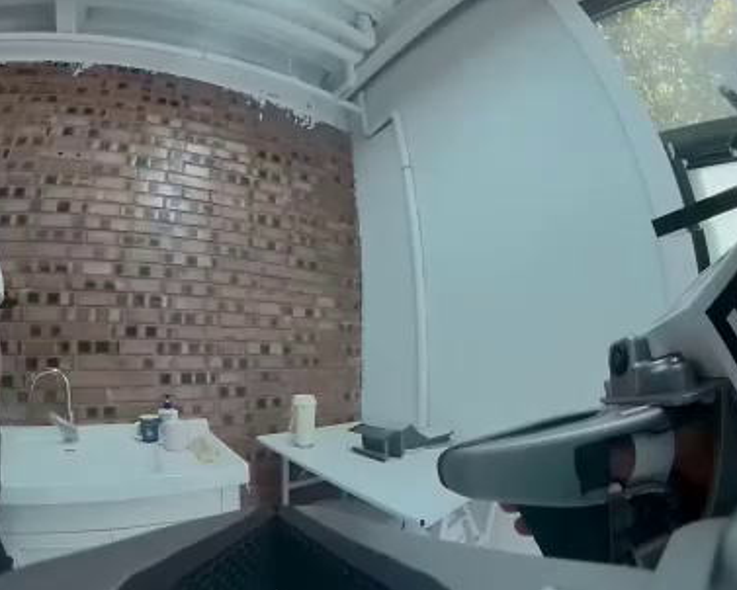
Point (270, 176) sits 142 cm from the camera.
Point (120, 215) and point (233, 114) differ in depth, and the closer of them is point (120, 215).
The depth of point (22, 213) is 61 cm.
